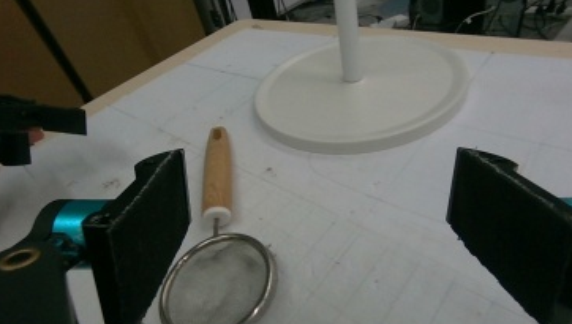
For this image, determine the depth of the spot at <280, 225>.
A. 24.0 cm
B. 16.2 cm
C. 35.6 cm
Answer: A
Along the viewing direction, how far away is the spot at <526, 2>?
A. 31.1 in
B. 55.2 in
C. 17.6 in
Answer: B
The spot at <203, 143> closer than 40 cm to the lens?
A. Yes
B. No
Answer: A
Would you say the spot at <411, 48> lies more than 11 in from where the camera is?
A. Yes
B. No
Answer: A
